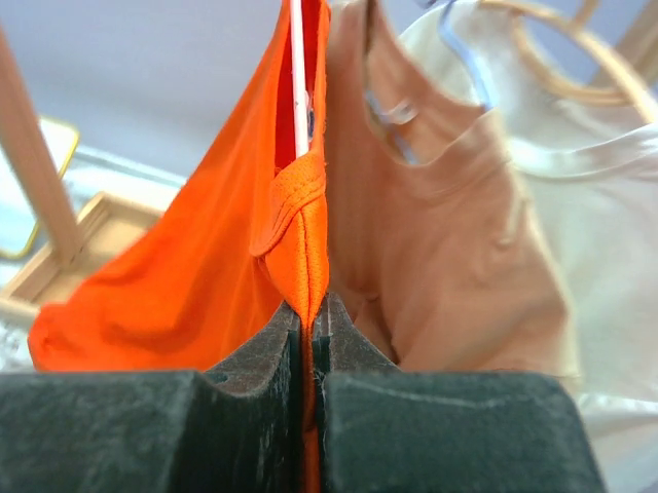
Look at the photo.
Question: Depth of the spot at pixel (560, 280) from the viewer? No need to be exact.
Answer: 22 cm.

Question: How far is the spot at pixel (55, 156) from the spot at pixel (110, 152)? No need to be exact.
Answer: 18 cm.

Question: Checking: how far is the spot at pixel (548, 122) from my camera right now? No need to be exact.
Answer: 29 cm.

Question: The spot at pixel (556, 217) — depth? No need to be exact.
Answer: 26 cm.

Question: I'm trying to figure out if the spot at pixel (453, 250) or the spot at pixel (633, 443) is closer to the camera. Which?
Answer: The spot at pixel (633, 443).

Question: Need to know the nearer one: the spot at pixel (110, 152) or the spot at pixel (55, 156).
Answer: The spot at pixel (55, 156).

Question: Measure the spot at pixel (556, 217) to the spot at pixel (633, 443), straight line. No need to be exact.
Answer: 14 cm.

